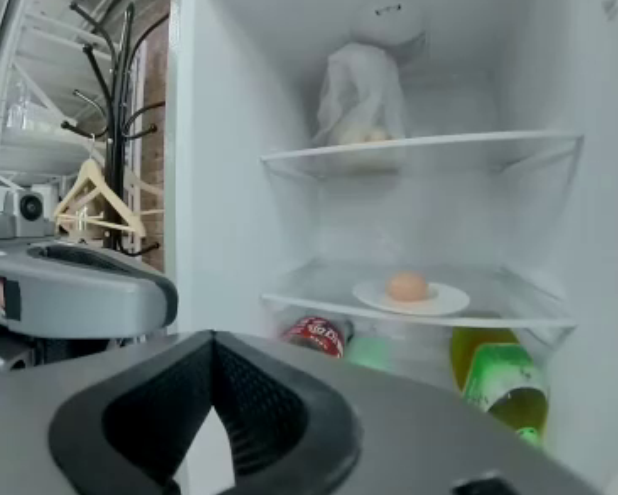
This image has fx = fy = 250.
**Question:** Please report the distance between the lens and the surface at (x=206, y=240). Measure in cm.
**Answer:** The surface at (x=206, y=240) appears at a camera distance of 26.0cm.

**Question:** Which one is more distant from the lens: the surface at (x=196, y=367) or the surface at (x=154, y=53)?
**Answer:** Of the surface at (x=196, y=367) and the surface at (x=154, y=53), the one with the larger depth is the surface at (x=154, y=53).

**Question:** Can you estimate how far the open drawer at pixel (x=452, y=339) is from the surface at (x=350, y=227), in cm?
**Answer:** The camera can't see the open drawer from here.

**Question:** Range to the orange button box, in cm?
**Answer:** I don't see the orange button box anywhere in the frame.

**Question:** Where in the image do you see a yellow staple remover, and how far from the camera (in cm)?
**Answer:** This image doesn't seem to have a yellow staple remover in it.

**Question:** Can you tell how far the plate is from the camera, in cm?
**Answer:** The scene depth at the plate is 34.3cm.

